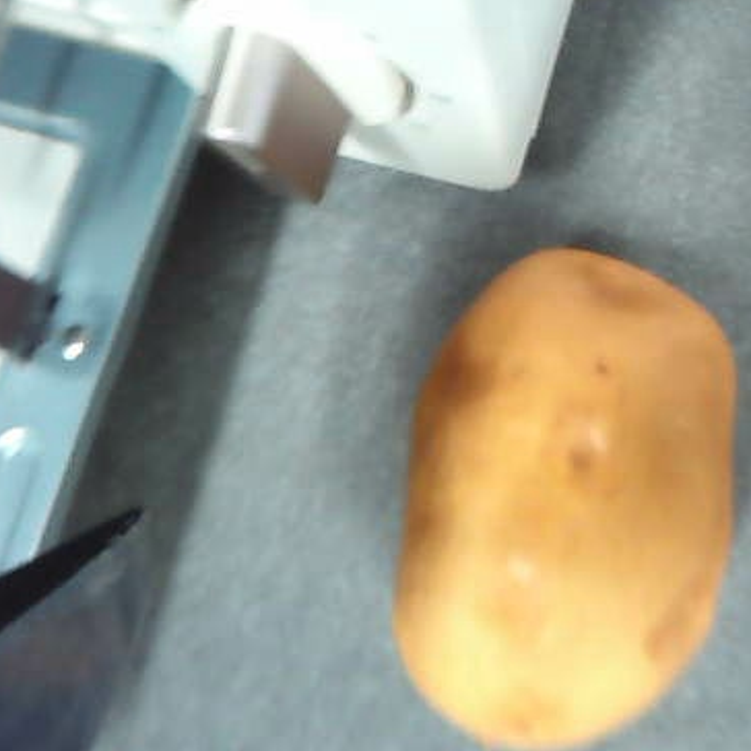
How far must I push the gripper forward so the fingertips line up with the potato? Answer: About 0.027 m.
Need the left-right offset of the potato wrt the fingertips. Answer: Right: 0.014 m.
